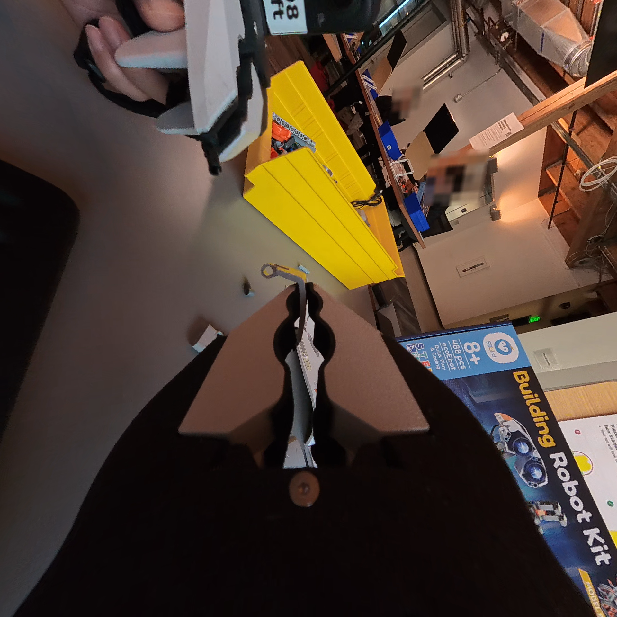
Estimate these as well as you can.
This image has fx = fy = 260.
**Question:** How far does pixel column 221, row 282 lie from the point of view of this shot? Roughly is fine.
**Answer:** ~24 cm

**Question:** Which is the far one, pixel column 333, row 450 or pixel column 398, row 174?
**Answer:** pixel column 398, row 174

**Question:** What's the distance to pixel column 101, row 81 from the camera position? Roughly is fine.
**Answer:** ~17 cm

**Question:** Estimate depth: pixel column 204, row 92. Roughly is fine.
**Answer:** ~10 cm

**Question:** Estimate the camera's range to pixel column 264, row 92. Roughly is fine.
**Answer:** ~19 cm

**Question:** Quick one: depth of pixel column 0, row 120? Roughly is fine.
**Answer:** ~15 cm

